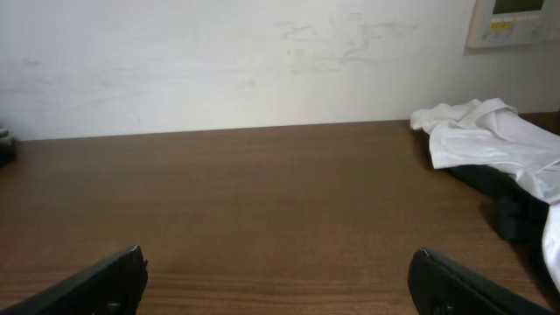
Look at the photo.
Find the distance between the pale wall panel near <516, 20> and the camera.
51.1cm.
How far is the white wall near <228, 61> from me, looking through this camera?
57.2cm.
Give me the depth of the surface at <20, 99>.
62.5cm.
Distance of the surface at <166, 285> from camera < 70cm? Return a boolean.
True
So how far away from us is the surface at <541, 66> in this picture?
56.0cm.
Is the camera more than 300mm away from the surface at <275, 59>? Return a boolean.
True
